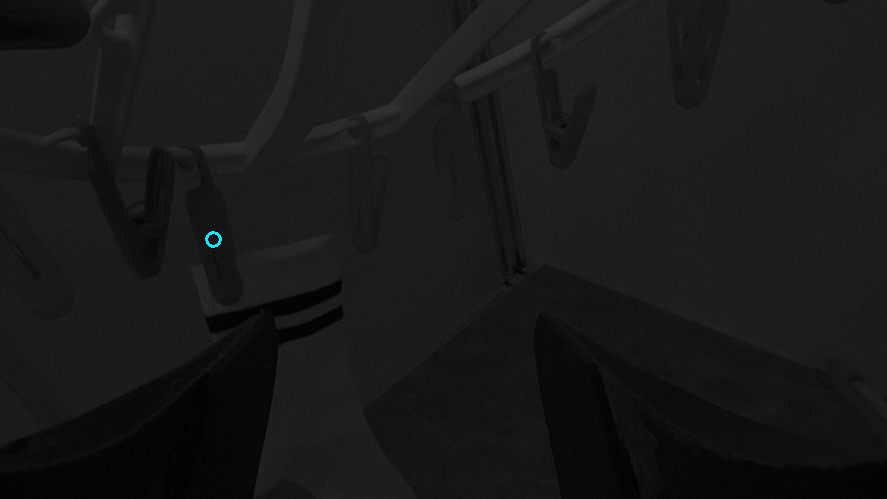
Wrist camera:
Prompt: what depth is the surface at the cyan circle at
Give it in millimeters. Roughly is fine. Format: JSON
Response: {"estimate_mm": 277}

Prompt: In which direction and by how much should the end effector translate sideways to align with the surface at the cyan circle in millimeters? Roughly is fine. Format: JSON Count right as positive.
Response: {"right_mm": -92}

